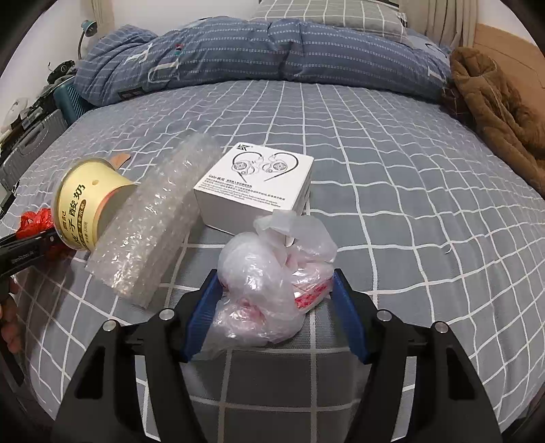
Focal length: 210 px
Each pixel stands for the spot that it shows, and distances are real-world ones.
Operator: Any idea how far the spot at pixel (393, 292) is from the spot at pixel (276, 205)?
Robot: Around 10.4 cm.
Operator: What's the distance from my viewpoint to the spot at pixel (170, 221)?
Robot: Roughly 11.6 cm.
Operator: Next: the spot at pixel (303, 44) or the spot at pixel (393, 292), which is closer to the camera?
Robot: Should be the spot at pixel (393, 292).
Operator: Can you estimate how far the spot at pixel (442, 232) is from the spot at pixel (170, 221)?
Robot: 23.3 cm or so.
